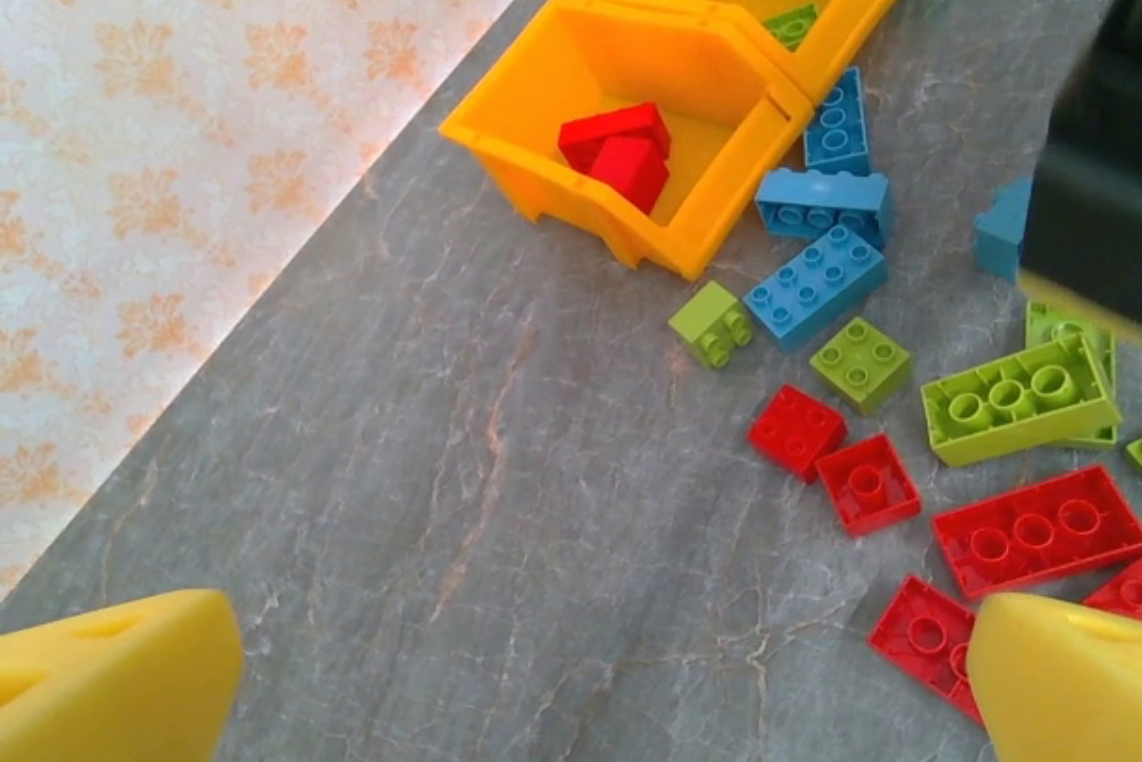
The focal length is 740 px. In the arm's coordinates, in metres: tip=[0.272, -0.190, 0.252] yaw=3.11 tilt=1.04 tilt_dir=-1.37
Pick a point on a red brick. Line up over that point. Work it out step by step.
Red brick: pixel (932, 631)
Going straight down, the gripper lands at: (844, 741)
Offset right in the picture ≈ 0.040 m
Offset up in the picture ≈ 0.034 m
Picture right, in the arm's axes = (cos(yaw), sin(yaw)) = (cos(3.11), sin(3.11)) = (-1.000, 0.032)
Picture up, in the arm's axes = (-sin(yaw), cos(yaw)) = (-0.032, -1.000)
Move = offset right × picture right + offset up × picture up = 0.040 × (-1.000, 0.032) + 0.034 × (-0.032, -1.000) = (-0.041, -0.033) m
Target = tip + move = (0.272, -0.190) + (-0.041, -0.033) = (0.231, -0.223) m
Length of the move = √((-0.041)² + (-0.033)²) = 0.053 m
Lined up to begin with (within 0.02 m)? 0.053 ≥ 0.02, so no
